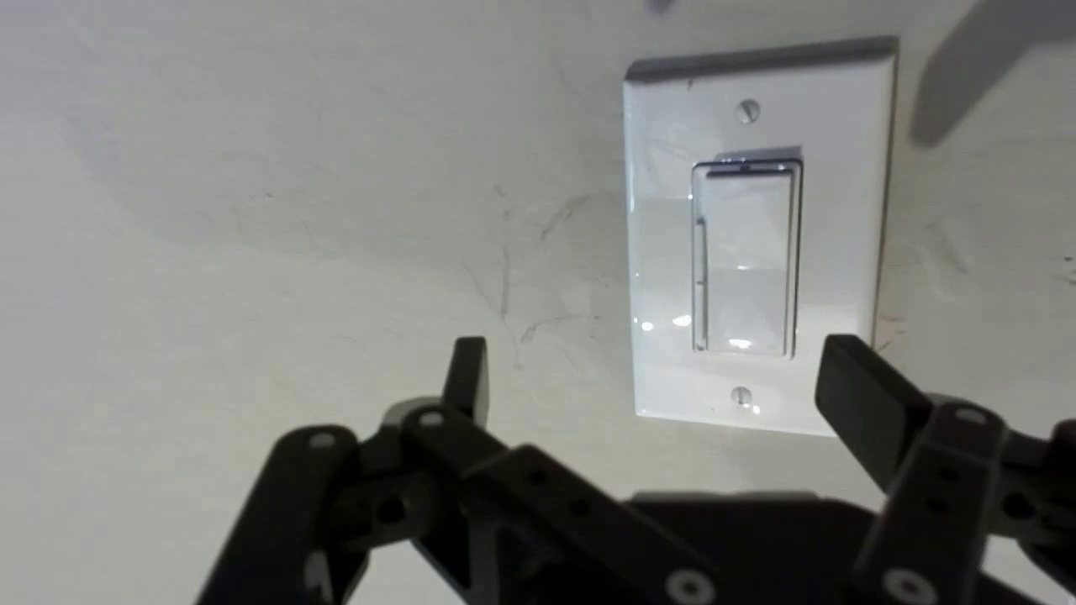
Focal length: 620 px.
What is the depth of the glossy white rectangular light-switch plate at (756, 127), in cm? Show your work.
True span ≈ 12.6 cm
Edges: (760, 51), (760, 428)
Apparent span = 428 - 51 = 377 px
Depth = focal length * true span / apparent span = 620 * 12.6 / 377 = 20.7 cm
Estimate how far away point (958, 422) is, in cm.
11.6
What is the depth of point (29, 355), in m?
0.367
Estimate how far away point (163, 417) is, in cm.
34.4
